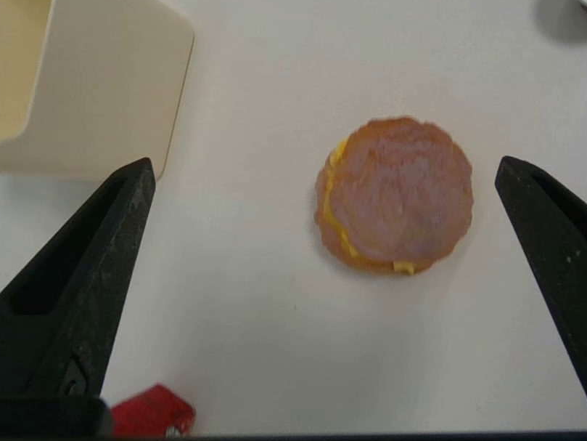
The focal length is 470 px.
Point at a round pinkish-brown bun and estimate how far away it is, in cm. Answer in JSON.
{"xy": [396, 195], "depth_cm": 19.8}
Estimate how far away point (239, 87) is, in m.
0.302
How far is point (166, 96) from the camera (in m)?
0.307
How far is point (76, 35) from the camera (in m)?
0.234
